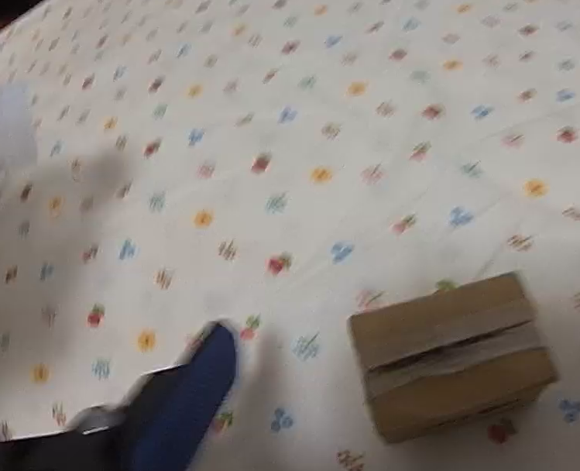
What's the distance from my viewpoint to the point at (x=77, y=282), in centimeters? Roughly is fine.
18cm
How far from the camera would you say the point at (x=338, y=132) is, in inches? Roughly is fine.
7in
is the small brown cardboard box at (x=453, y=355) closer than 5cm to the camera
no
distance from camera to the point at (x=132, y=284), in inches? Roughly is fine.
7in
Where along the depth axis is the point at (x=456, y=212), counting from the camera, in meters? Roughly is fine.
0.16m
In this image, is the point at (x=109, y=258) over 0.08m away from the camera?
yes
